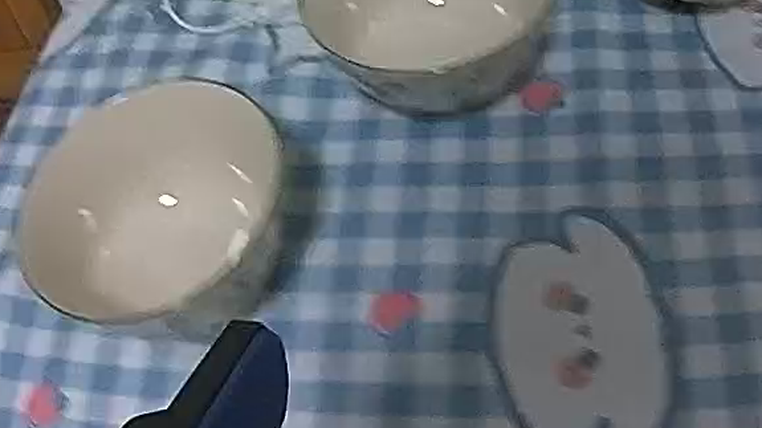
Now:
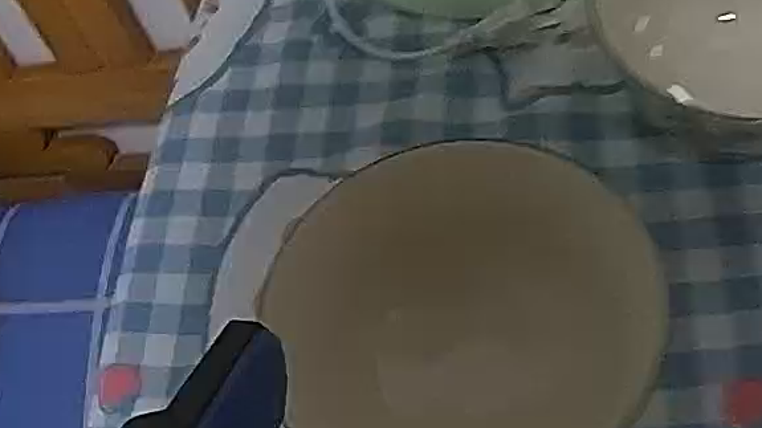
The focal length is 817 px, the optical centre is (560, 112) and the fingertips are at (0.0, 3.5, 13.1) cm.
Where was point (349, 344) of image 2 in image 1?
[70, 251]
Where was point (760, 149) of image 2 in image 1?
[430, 103]
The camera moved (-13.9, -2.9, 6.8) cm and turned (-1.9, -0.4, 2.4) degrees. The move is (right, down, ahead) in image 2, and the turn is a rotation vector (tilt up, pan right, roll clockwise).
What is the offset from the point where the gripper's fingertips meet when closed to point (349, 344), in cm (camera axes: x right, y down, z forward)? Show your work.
Same point in image 1: (70, 251)
Lens distortion: too large to triangulate
Depth: about 25.8 cm
Right of the camera: about -7.0 cm
Down from the camera: about 7.8 cm
From the fingertips = (right, down, depth) - fingertips = (-7.0, 7.8, 25.8) - (0.0, 3.5, 13.1) = (-7.0, 4.3, 12.7) cm
Between the fingers? no
